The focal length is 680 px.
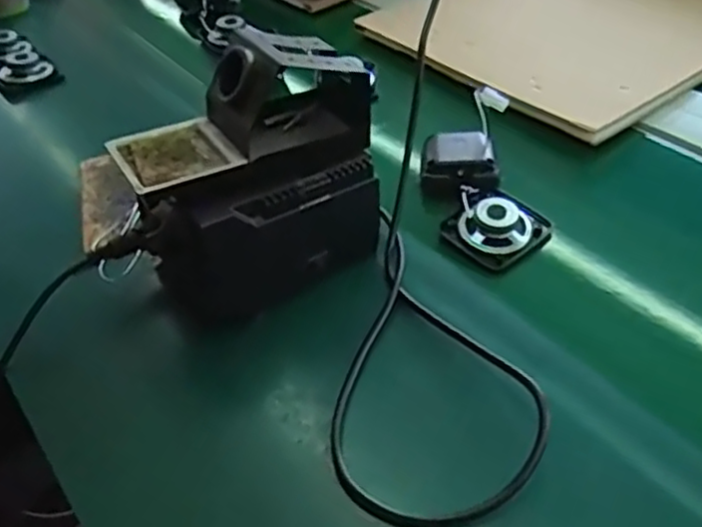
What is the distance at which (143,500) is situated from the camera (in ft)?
1.35

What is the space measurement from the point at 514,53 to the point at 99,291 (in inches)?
19.65

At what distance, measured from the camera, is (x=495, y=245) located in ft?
1.71

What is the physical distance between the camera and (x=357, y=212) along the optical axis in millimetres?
483

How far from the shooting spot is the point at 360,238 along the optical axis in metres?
0.50

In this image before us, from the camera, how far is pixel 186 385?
463mm

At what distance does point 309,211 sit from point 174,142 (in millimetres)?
100

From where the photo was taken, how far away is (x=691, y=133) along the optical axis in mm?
665

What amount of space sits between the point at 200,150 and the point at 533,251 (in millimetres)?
259

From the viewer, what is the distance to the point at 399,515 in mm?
366

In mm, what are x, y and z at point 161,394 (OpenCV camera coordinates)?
(-128, 88, 460)

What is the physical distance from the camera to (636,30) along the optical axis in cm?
80.0

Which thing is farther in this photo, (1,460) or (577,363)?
(1,460)

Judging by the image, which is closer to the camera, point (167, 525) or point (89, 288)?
point (167, 525)

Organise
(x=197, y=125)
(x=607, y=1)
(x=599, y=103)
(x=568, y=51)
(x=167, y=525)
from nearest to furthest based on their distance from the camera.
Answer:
(x=167, y=525)
(x=197, y=125)
(x=599, y=103)
(x=568, y=51)
(x=607, y=1)

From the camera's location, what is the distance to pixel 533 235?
1.747ft

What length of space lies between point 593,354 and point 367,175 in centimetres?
19.2

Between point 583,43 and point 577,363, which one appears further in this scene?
point 583,43

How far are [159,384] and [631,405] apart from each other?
306mm

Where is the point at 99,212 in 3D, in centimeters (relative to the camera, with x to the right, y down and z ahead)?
(-21.1, -4.3, 57.3)

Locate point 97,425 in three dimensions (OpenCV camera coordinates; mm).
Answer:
(-164, 104, 440)

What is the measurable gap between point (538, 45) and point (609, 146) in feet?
0.65

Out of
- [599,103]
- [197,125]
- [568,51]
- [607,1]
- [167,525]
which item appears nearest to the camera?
[167,525]
